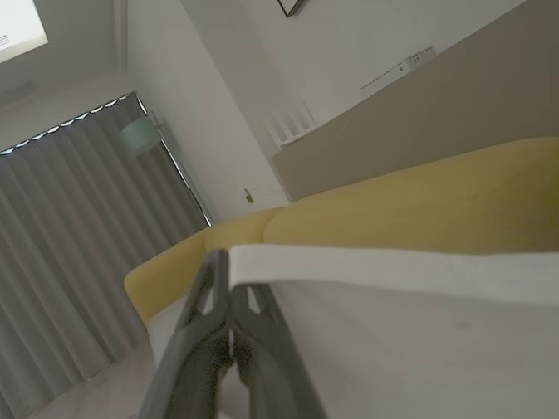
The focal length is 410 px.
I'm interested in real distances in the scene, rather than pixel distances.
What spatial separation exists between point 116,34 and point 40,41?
24.22 inches

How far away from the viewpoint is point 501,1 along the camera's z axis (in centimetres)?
108.7

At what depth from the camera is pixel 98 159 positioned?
355.0 cm

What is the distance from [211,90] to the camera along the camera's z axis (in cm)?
215.5

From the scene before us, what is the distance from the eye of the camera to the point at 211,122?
239.3 centimetres

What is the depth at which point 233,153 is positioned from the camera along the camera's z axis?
2354 millimetres

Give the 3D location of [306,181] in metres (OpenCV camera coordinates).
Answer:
(0.114, -0.121, 1.799)

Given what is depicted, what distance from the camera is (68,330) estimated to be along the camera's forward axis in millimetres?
3287

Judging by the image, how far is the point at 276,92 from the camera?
2029mm

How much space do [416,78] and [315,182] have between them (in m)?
0.747

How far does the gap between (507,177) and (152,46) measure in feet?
8.228

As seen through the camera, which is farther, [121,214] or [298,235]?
[121,214]

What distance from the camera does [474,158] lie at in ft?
2.631

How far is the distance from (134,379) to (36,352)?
3.802ft

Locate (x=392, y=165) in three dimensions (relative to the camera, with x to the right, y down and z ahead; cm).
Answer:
(33.7, -13.2, 128.8)

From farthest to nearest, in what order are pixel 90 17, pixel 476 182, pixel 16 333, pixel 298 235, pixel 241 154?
pixel 16 333, pixel 90 17, pixel 241 154, pixel 298 235, pixel 476 182

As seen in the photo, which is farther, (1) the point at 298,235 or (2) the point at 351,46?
(2) the point at 351,46

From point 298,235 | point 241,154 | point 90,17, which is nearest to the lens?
point 298,235

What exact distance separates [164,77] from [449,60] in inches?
88.11

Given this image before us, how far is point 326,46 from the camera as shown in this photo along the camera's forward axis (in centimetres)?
170.0

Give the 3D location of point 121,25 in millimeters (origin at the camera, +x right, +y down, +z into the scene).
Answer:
(-1177, -1383, 2944)

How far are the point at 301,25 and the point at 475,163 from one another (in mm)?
1222
